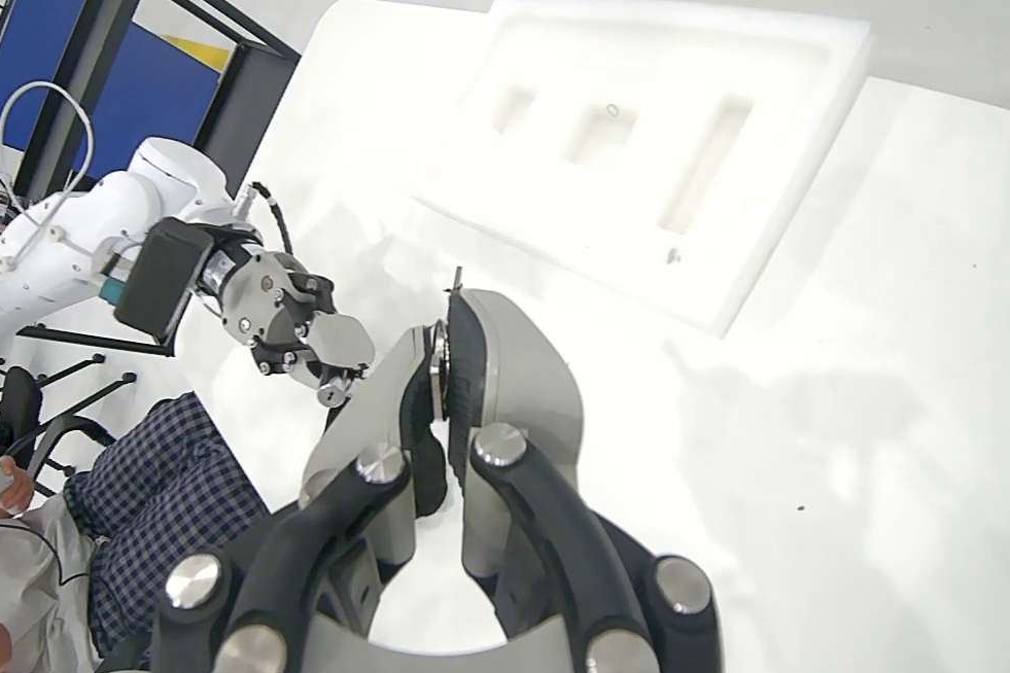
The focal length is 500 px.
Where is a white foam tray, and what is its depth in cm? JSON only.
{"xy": [651, 147], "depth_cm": 35.0}
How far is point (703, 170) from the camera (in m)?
0.327
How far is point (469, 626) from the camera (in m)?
0.403
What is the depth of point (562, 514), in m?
0.074
